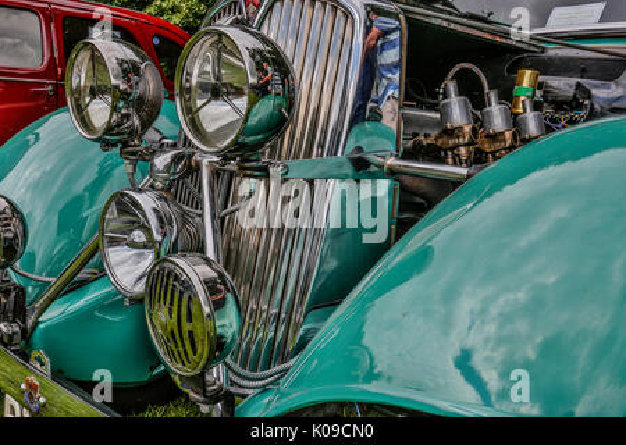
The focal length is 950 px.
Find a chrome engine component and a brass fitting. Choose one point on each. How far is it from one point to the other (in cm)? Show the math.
Chrome engine component: at (455, 107), depth ≈ 173.1 cm
Brass fitting: at (525, 88), depth ≈ 193.9 cm
Difference across the image ≈ 18.6 cm
Depth difference = 193.9 − 173.1 = 20.8 cm
Distance = √(difference across the image² + depth difference²) = √(18.6² + 20.8²) = 27.9 cm
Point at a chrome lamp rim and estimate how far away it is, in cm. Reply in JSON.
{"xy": [251, 84], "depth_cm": 153.1}
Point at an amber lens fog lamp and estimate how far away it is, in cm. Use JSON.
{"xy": [191, 313], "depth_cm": 153.7}
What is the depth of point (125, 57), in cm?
188.2
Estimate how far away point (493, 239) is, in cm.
135.2
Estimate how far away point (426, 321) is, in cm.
132.9
